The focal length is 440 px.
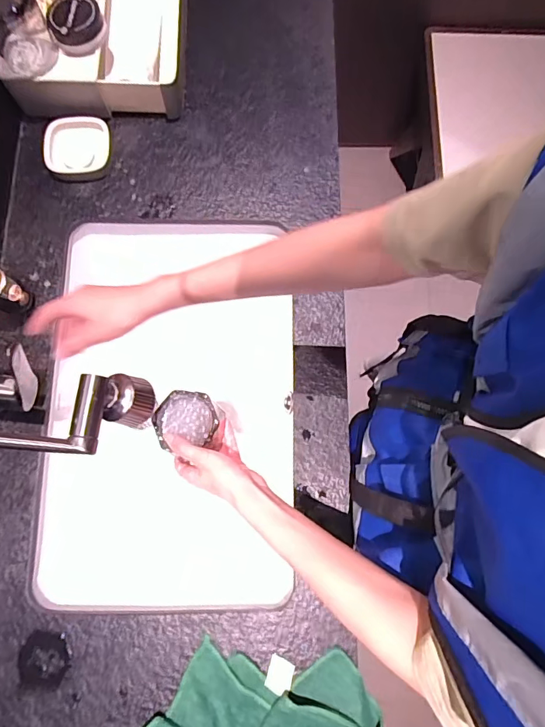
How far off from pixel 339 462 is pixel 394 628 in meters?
0.24

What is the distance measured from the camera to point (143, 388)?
0.45 m

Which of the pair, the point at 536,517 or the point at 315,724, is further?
the point at 315,724

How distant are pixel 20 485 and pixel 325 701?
16.90 inches

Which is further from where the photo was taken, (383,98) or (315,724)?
(383,98)

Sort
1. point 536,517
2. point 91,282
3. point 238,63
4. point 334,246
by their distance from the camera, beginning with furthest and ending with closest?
point 91,282
point 238,63
point 334,246
point 536,517

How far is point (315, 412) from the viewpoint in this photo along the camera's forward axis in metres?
0.57

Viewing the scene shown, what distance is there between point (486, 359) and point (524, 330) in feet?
0.15

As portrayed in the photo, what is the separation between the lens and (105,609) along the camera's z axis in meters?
0.52

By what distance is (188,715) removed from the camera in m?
0.48

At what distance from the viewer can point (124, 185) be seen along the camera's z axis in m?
0.62

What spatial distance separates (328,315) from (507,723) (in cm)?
45.2

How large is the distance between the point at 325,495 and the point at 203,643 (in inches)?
8.53

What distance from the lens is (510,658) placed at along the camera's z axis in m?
0.21

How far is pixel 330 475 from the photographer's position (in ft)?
1.79

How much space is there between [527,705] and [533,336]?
6.75 inches

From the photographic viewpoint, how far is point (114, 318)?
0.42 m

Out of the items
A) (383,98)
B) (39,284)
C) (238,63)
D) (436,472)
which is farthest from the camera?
(383,98)

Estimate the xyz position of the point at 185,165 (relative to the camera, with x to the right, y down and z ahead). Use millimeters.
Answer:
(-127, -290, 645)

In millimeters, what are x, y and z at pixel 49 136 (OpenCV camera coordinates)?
(-313, -319, 620)

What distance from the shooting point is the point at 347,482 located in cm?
54.5

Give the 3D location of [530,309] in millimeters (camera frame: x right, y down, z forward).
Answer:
(136, -28, 232)

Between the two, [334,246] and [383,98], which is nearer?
[334,246]
